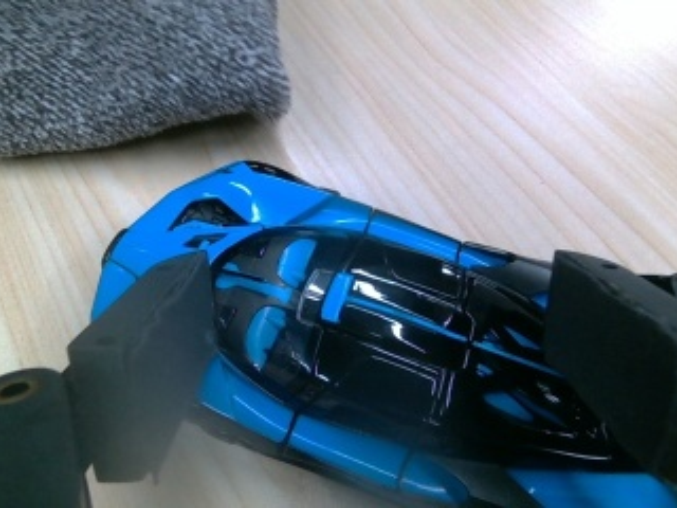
what's the real distance the point at (x=197, y=164) to the point at (x=276, y=267)
Give it in centimeters. A rough figure will do.
Roughly 6 cm.

From this vantage point, how far off is the point at (x=422, y=174) in centimeters? A rough figure will do.
Roughly 16 cm.

Could you tell me how far apart the car seen at (x=293, y=212) and the cloth seen at (x=102, y=64) really are in centimeters? A rough figure will do.
Roughly 8 cm.

For this image, determine the depth of the point at (x=449, y=350). Give it in centimeters. A rough figure will do.
Roughly 10 cm.

Camera-to-car seen at (x=293, y=212) range in centimeters? A rough figure will do.
Roughly 12 cm.

